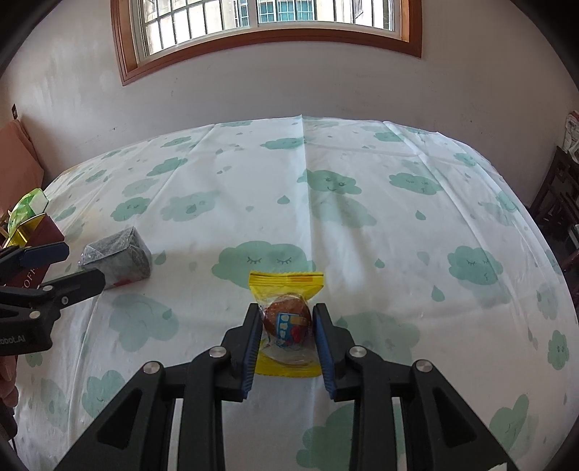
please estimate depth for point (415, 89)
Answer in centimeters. Roughly 71.7 cm.
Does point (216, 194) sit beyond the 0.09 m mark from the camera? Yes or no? Yes.
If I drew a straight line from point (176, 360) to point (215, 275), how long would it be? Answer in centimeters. That's roughly 6.6 cm.
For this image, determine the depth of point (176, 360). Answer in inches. 4.4 in, roughly.
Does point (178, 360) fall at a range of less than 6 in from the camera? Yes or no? Yes.
